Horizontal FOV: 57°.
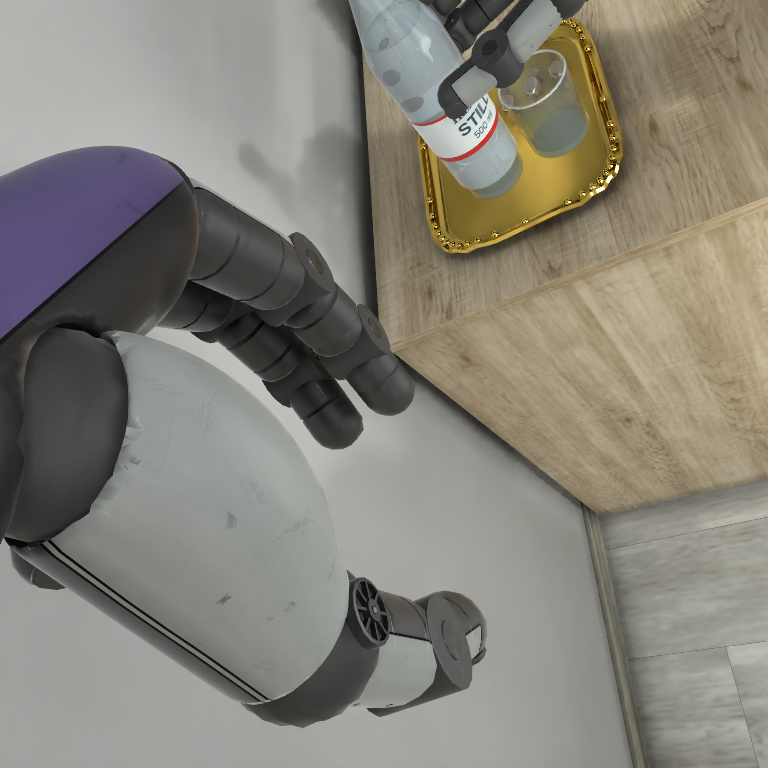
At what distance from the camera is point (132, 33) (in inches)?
24.02

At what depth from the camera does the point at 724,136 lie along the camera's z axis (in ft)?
2.14

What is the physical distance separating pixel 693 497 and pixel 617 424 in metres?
0.39

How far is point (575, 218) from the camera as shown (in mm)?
707

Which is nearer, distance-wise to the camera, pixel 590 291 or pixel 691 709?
pixel 590 291

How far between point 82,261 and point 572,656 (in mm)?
1066

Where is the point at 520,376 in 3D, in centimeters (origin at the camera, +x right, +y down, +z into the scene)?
(16.7, -0.9, 87.1)

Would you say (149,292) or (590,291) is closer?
(149,292)

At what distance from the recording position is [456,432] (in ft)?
3.10

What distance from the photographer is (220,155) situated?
2.191 feet

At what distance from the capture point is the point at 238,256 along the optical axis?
23.3 centimetres

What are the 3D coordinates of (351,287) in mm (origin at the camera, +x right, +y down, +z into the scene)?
(-37, -110, 814)

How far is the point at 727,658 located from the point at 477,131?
99.7 cm

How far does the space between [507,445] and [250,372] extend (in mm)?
591

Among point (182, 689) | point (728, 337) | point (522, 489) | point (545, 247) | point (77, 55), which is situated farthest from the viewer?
point (522, 489)

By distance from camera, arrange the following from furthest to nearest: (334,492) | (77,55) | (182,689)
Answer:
(334,492) > (77,55) > (182,689)

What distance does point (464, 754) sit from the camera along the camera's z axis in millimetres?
708

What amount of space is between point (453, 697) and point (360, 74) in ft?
2.79

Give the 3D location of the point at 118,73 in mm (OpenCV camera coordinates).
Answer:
(-215, -251, 577)

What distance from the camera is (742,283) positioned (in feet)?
2.39

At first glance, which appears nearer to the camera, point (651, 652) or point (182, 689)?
point (182, 689)

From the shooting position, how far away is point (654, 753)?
1.16 metres

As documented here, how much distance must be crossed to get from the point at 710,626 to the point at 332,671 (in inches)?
48.03
